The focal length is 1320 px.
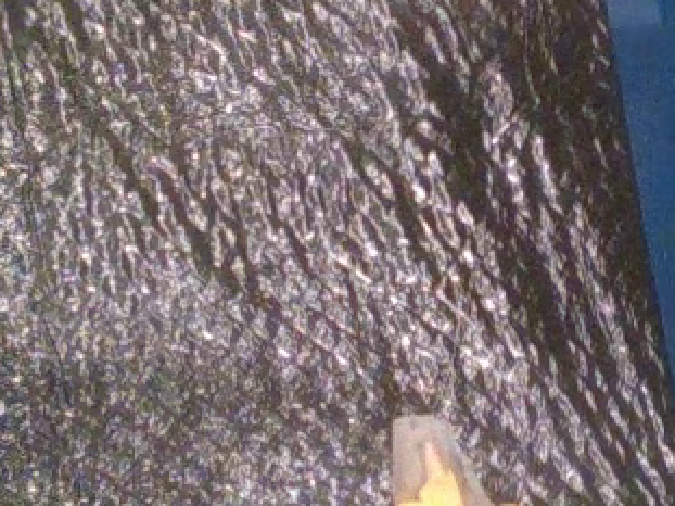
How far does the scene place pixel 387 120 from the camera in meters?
0.44

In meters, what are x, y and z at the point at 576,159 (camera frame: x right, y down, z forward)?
(0.083, -0.033, 0.459)

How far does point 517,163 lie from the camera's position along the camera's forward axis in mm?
452

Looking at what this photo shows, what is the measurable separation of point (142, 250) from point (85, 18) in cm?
7.5

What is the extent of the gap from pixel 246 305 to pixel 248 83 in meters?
0.07

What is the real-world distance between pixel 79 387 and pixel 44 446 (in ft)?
0.07

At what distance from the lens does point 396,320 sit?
1.412 feet

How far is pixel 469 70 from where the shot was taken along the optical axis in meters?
0.45

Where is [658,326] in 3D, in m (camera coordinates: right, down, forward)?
(0.111, 0.025, 0.451)

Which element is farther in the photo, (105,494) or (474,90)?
(474,90)

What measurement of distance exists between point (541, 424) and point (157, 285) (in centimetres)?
13.2

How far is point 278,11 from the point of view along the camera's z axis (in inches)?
17.43

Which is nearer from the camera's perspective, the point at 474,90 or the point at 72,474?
the point at 72,474

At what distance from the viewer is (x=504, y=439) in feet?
1.41

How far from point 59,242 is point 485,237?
136 millimetres

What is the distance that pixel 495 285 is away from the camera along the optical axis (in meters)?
0.44

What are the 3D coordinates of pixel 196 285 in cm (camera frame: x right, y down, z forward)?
(-4.4, 1.0, 42.0)

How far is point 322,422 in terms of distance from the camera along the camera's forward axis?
418 mm

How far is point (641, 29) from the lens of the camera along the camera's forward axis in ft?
1.75

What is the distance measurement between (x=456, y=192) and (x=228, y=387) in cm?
10.1

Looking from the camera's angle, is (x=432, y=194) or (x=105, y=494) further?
(x=432, y=194)
